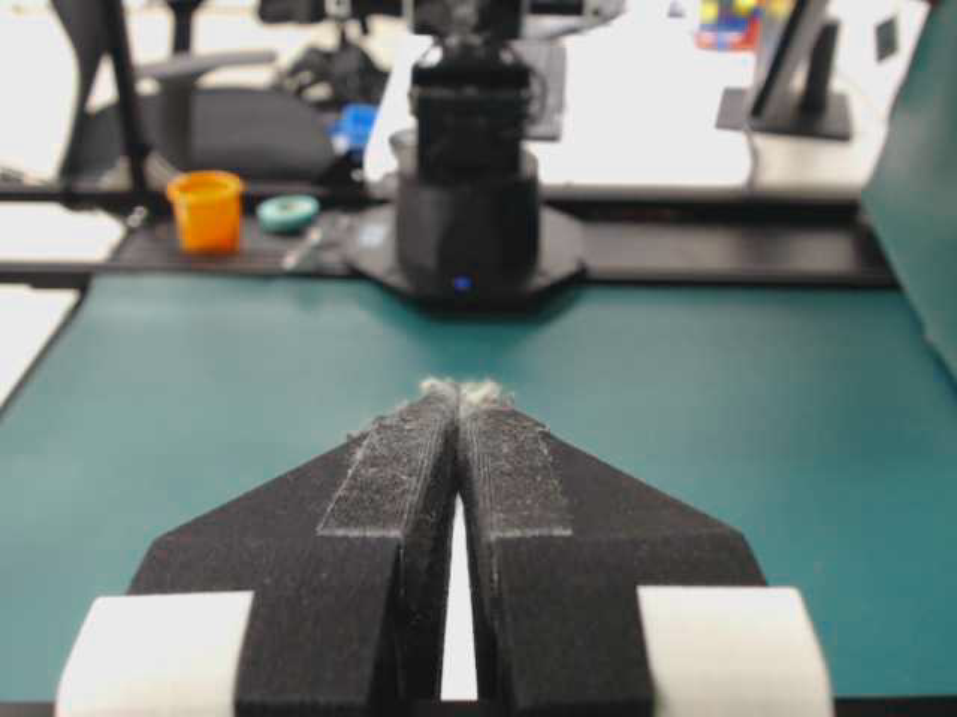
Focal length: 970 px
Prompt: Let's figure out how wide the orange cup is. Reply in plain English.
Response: I'd put it at 0.06 m.

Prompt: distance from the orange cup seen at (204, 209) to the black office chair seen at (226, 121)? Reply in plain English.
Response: I get 1.16 m.

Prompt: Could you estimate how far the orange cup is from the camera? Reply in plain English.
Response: 0.85 m or so.

